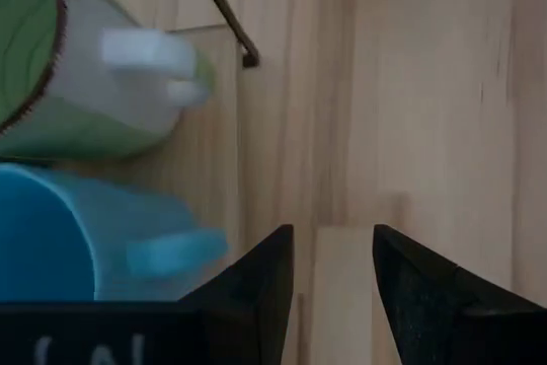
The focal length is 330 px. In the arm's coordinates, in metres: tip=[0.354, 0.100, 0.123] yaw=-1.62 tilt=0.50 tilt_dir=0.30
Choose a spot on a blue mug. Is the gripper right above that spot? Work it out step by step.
Blue mug: pixel (44, 233)
Where the gripper would land: (357, 234)
Error right in the picture ≈ -0.139 m
Error up in the picture ≈ 0.002 m
Picture right, in the arm's axes = (cos(yaw), sin(yaw)) = (cos(-1.62), sin(-1.62)) = (-0.049, -0.999)
Picture up, in the arm's axes = (-sin(yaw), cos(yaw)) = (0.999, -0.049)
Move = error right * picture right + error up * picture up = -0.139 * (-0.049, -0.999) + 0.002 * (0.999, -0.049) = (0.009, 0.139) m
New position = tip + move = (0.354, 0.100) + (0.009, 0.139) = (0.363, 0.239) m
Distance to move = sqrt(0.009^2 + 0.139^2) = 0.139 m
Lined up (within 0.02 m)? 0.139 >= 0.02, so no
